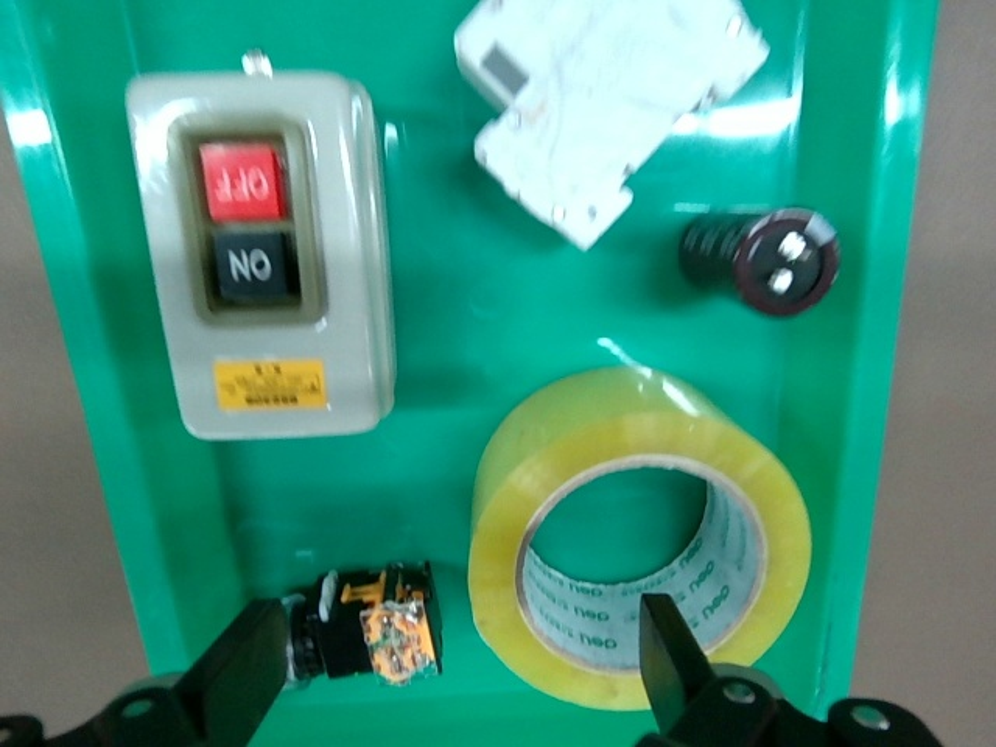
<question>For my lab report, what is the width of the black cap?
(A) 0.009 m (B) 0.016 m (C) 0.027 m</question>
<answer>(C) 0.027 m</answer>
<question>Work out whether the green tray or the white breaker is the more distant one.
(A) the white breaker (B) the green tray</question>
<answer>(B) the green tray</answer>
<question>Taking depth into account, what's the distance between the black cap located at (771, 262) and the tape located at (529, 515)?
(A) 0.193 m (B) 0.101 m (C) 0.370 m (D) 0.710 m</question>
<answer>(B) 0.101 m</answer>
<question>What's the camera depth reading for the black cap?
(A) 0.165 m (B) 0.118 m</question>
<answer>(A) 0.165 m</answer>
